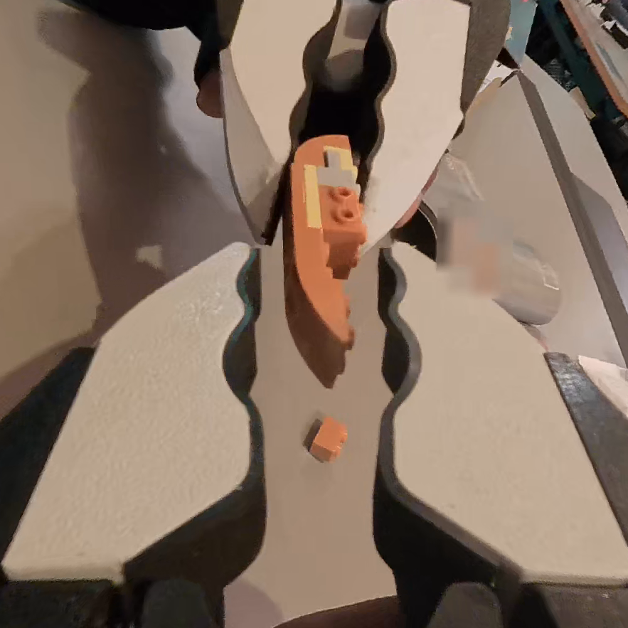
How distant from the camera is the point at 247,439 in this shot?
7.9 centimetres

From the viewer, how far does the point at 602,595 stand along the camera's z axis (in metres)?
0.062

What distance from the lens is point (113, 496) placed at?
7.1 cm

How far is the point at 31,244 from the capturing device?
20.7 cm

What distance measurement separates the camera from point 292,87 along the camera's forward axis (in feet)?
0.510

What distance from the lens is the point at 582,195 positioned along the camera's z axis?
0.673m

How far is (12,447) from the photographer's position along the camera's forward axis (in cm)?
7.7

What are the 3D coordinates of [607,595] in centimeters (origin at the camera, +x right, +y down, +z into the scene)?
(3.1, 3.0, 6.2)

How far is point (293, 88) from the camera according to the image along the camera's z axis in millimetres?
155

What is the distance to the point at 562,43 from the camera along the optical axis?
8.725ft
